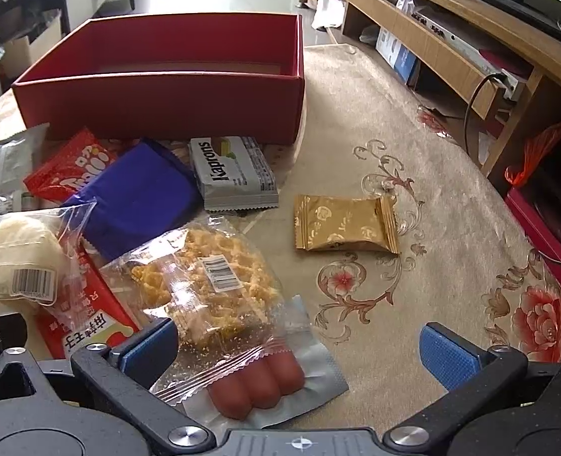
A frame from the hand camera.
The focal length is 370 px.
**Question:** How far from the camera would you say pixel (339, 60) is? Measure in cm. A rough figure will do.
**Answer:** Somewhere near 46 cm.

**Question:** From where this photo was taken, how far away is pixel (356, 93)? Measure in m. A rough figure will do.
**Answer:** It's about 0.40 m away.

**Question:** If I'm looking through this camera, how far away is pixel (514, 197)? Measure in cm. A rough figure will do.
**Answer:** 49 cm, roughly.

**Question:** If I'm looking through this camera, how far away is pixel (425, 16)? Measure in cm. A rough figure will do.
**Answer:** That's 58 cm.

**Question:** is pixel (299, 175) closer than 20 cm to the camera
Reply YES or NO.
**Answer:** NO.

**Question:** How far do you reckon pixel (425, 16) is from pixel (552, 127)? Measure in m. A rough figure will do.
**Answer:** That's roughly 0.33 m.

